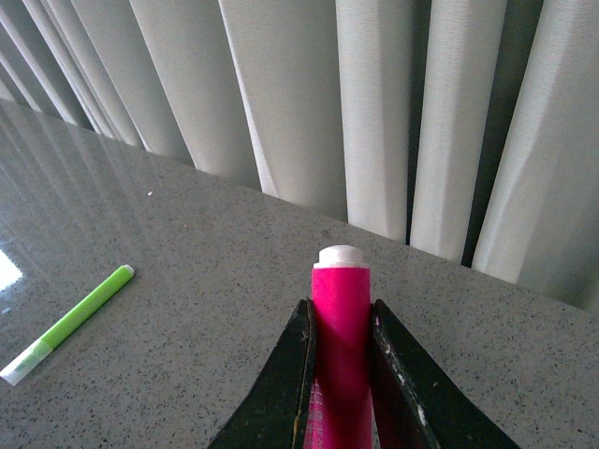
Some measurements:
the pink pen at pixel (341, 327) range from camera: 0.087 meters
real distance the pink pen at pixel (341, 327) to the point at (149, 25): 0.402 meters
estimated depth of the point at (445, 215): 0.313 meters
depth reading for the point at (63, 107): 0.697 meters
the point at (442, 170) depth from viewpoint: 0.282 meters
